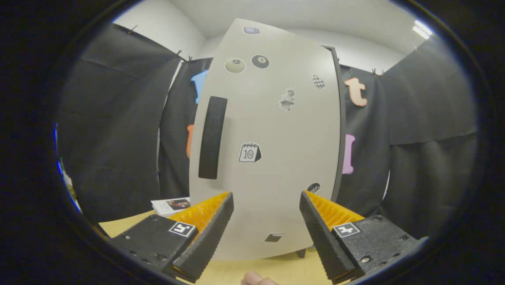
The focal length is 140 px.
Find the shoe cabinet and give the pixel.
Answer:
[269, 153]

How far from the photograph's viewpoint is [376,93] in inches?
29.03

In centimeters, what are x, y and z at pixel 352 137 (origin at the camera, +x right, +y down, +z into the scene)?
(69.1, -3.0, 80.0)

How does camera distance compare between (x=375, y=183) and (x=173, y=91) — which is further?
(x=173, y=91)

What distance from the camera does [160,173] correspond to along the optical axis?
0.981 metres

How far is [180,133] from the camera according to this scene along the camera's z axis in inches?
38.78

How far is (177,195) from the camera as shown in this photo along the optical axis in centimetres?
93.6

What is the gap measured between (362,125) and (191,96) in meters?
1.326

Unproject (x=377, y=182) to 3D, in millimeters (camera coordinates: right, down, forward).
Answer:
(903, 358, 695)

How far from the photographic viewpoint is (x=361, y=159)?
77.2 centimetres

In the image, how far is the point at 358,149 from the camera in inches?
30.88

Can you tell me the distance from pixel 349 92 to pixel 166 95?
147.0cm

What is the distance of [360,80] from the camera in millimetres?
784

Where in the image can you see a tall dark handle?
(212, 138)

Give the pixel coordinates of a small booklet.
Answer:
(171, 205)

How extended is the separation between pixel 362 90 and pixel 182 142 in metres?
1.468

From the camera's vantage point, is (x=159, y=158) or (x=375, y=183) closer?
(x=375, y=183)

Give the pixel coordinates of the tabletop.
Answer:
(226, 275)

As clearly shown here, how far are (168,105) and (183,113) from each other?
16.7cm

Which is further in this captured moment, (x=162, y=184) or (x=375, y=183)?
(x=162, y=184)

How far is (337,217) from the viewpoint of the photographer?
3.24 inches
